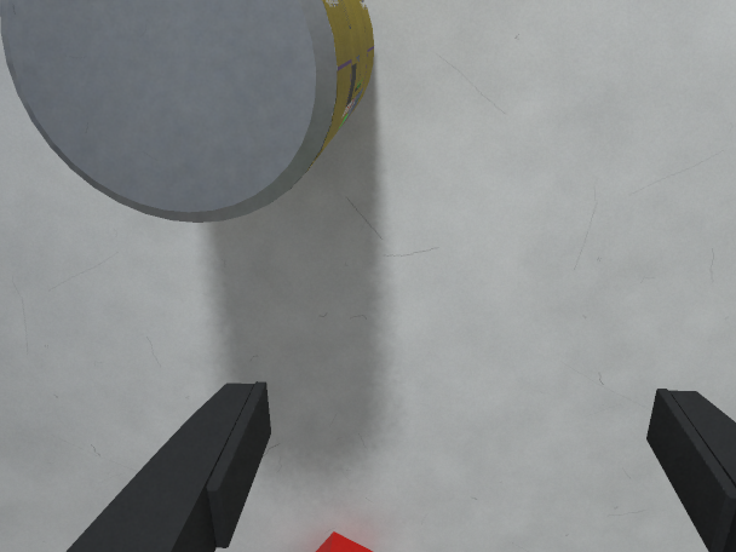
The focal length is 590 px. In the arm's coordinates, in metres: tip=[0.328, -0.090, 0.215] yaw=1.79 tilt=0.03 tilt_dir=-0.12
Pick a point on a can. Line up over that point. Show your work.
Can: at (189, 93)
Spot straight below the gripper: (444, 210)
Error right in the image ~ -0.060 m
Error up in the image ~ 0.060 m
Image right, in the arm's axes = (cos(yaw), sin(yaw)) = (cos(1.79), sin(1.79)) = (-0.217, 0.976)
Image up, in the arm's axes = (-sin(yaw), cos(yaw)) = (-0.976, -0.217)
Move = error right * image right + error up * image up = -0.060 * (-0.217, 0.976) + 0.060 * (-0.976, -0.217) = (-0.046, -0.072) m
Target = tip + move = (0.328, -0.090) + (-0.046, -0.072) = (0.282, -0.162) m
Distance to move = sqrt((-0.046)**2 + (-0.072)**2) = 0.085 m
Lined up to begin with (within 0.02 m)? 0.085 >= 0.02, so no
